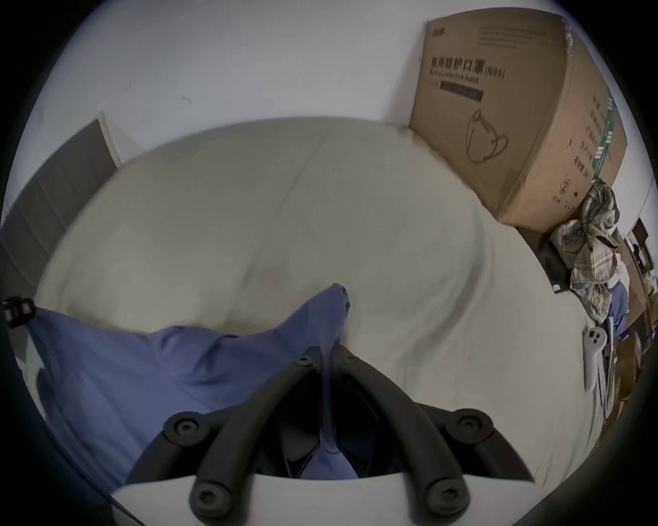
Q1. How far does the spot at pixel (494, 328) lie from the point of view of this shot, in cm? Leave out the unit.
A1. 14

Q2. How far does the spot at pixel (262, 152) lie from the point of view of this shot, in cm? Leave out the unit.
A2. 31

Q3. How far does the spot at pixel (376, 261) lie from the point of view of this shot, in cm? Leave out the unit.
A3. 18

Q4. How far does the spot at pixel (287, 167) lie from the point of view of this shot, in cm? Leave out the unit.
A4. 27

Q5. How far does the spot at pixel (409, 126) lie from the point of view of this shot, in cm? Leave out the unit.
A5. 56

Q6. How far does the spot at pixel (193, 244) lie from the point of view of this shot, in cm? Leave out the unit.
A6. 18

